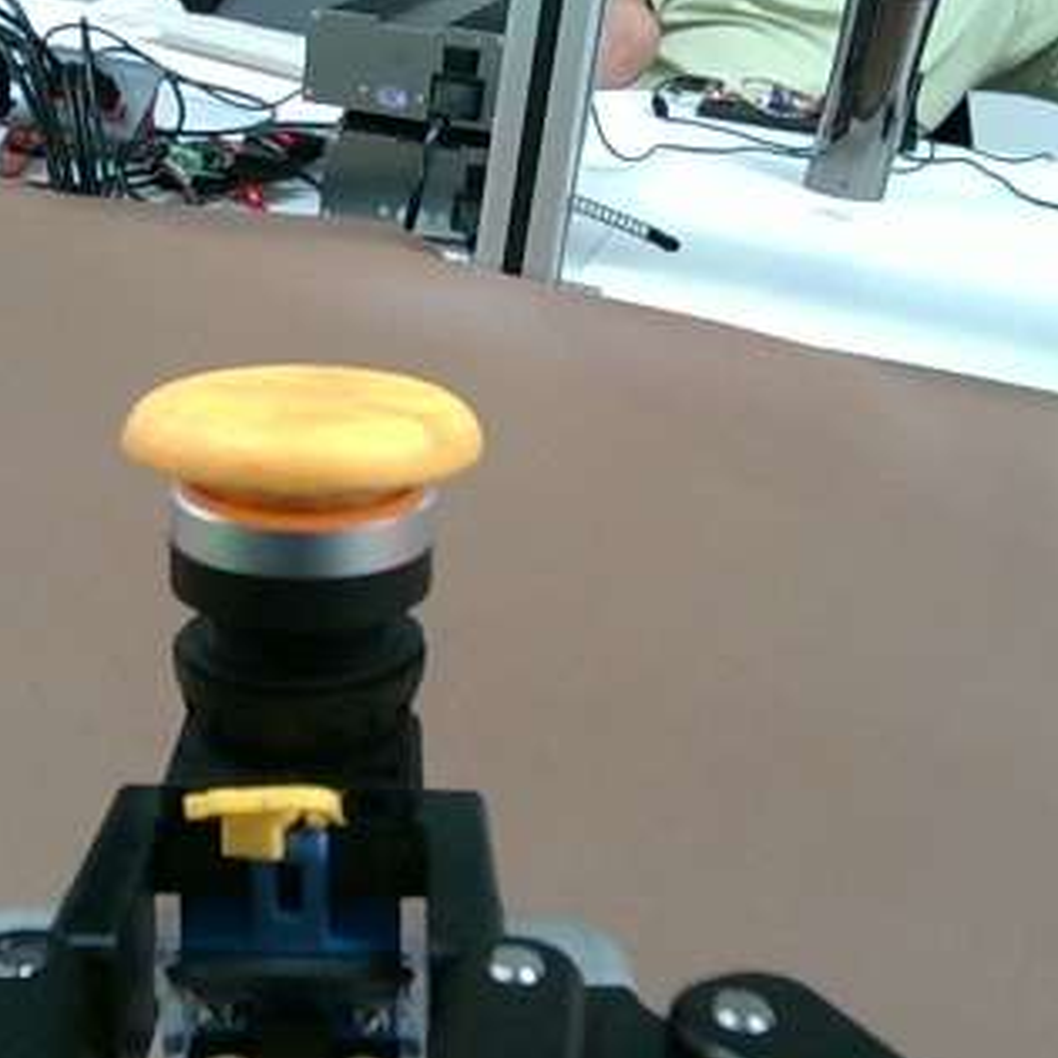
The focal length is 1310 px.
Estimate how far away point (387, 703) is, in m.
0.138
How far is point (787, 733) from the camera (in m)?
0.353
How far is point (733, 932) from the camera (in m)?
0.286
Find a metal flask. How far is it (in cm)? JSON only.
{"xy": [864, 125], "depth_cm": 95.4}
